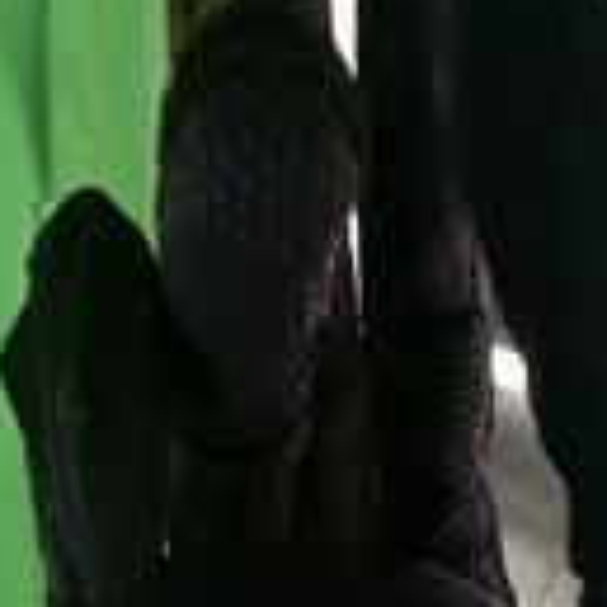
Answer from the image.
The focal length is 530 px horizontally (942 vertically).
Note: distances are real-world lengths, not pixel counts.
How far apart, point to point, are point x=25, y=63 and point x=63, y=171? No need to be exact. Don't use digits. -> Fifteen centimetres
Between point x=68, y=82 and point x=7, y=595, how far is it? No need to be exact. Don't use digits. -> Sixty-seven centimetres
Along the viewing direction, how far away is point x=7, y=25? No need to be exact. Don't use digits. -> One hundred three centimetres
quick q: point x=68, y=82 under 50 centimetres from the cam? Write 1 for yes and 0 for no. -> 0
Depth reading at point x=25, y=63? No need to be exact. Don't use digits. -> One hundred seven centimetres
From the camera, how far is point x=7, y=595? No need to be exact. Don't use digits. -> One hundred sixteen centimetres
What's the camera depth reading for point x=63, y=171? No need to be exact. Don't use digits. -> One hundred fourteen centimetres
